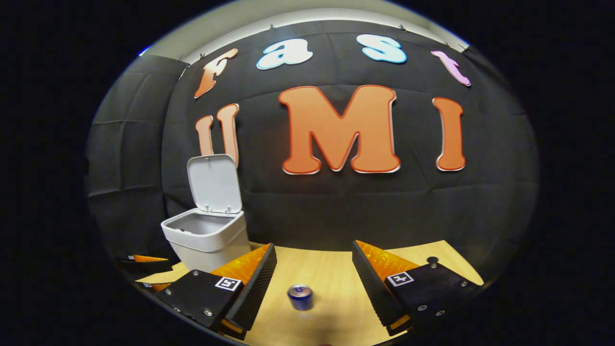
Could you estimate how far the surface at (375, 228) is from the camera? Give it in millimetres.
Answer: 517
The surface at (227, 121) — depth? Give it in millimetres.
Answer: 494
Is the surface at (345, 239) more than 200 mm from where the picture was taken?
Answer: yes
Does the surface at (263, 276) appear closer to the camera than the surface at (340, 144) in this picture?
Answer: yes
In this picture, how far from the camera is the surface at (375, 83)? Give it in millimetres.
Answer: 406
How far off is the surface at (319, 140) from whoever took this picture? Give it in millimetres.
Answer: 471
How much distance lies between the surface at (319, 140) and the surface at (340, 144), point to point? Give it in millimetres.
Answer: 69
